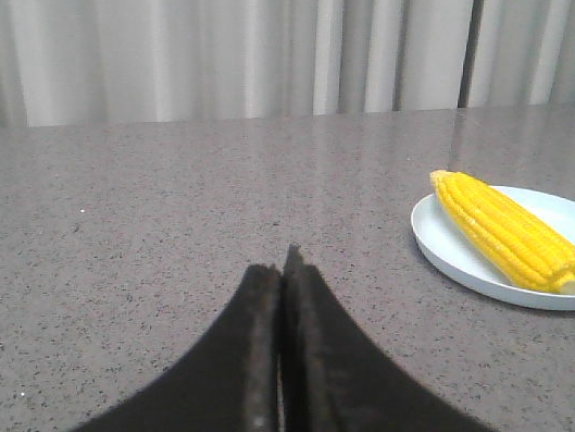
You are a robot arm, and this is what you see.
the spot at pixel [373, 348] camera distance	0.086 m
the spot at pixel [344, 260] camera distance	0.450 m
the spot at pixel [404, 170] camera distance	0.631 m
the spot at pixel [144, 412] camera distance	0.065 m
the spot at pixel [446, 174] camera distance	0.505 m
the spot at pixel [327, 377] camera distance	0.076 m
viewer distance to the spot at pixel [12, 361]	0.343 m
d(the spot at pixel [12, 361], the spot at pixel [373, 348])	0.326 m
